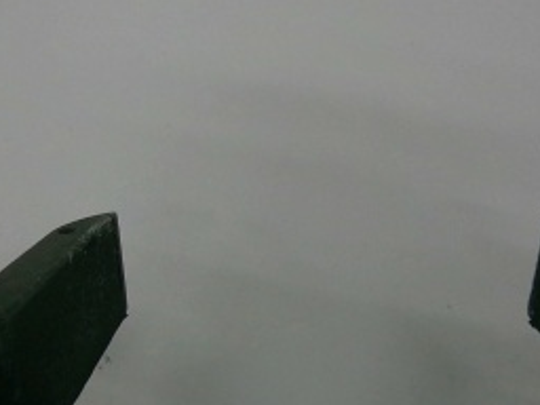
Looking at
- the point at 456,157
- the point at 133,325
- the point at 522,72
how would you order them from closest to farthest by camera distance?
the point at 133,325, the point at 456,157, the point at 522,72

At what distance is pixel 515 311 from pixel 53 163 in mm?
136

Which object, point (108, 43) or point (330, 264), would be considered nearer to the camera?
point (330, 264)

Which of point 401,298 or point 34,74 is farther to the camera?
point 34,74

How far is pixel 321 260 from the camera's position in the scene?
12.3cm

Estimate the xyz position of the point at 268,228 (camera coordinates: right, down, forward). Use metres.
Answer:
(0.000, 0.007, 0.128)

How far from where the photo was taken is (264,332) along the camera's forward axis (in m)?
0.113

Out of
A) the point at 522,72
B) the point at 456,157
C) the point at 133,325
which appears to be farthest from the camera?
the point at 522,72

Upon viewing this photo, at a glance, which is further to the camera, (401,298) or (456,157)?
(456,157)

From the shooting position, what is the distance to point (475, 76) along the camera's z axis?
163mm

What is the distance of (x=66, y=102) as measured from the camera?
15.0 cm

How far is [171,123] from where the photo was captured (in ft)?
0.481

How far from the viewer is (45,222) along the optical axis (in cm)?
12.7

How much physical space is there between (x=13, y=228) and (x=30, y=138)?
3.2cm

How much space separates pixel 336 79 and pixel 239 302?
0.087m

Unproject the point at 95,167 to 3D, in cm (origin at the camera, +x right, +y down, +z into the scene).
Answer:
(-5.1, -1.0, 13.7)

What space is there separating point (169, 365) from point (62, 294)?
1.90 inches

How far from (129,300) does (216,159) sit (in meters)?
0.049

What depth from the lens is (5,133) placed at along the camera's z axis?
142mm

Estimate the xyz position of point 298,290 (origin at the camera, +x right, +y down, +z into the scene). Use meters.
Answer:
(0.007, 0.023, 0.119)

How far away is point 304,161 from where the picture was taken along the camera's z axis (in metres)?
0.141

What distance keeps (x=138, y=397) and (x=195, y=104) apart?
3.54 inches

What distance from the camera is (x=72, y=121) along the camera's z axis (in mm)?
146
